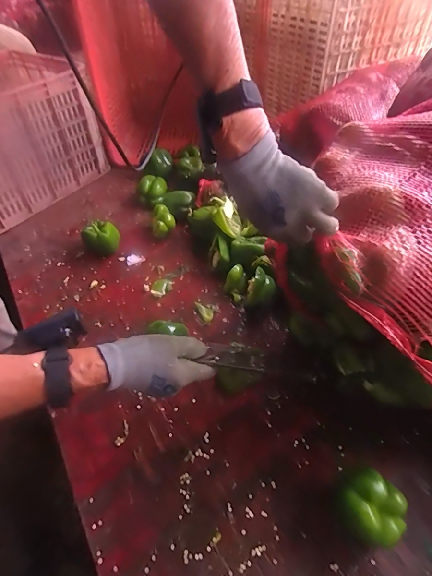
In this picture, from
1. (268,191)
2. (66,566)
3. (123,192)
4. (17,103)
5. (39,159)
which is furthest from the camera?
(123,192)

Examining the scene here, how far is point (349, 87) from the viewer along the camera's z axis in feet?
2.390

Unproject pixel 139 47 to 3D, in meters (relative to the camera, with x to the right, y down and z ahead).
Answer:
(-0.231, -0.729, 1.029)

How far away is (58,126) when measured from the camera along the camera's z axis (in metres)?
0.845

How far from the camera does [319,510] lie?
423mm

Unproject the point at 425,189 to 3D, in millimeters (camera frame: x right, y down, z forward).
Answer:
(230, -109, 373)

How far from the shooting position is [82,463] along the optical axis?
0.472 m

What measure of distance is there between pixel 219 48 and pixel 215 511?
0.508 m

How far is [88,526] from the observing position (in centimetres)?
42.0

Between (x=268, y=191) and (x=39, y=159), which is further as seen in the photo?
(x=39, y=159)

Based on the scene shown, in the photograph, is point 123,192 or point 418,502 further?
point 123,192

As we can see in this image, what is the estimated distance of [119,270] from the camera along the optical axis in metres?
0.729

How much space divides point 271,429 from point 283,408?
37 mm

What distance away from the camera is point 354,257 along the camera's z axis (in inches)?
13.62

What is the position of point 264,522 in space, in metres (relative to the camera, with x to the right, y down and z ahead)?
(0.059, 0.289, 0.418)

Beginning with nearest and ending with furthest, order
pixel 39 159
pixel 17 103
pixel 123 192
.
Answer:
1. pixel 17 103
2. pixel 39 159
3. pixel 123 192

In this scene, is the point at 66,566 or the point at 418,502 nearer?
the point at 418,502

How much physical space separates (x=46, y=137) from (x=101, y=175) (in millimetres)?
191

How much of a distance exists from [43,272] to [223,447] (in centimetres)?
52.1

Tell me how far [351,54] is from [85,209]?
2.511ft

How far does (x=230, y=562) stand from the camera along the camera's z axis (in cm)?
39.4

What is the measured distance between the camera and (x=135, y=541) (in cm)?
40.9

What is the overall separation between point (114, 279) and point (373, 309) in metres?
0.522
